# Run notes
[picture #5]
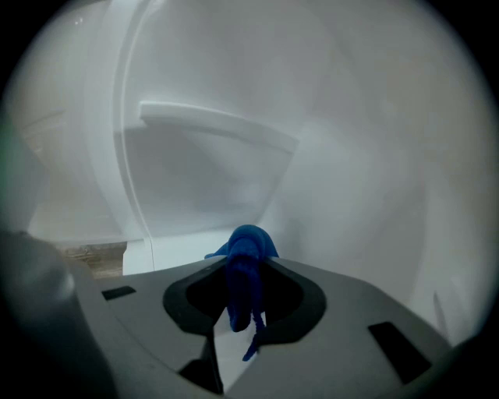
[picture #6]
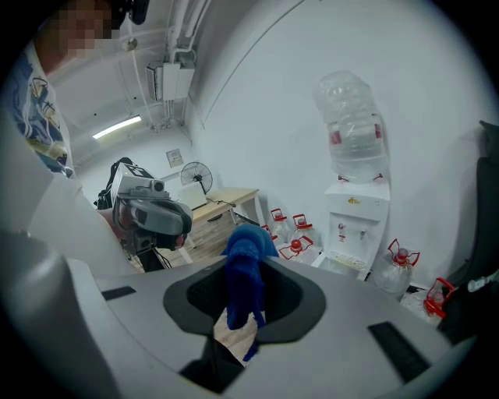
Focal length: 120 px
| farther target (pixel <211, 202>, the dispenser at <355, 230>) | Pixel <211, 202>. |
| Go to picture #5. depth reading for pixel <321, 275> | 0.063 m. |
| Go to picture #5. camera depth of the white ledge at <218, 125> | 0.085 m. |
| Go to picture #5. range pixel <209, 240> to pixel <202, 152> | 0.110 m. |
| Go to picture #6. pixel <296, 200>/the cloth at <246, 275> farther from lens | Pixel <296, 200>. |
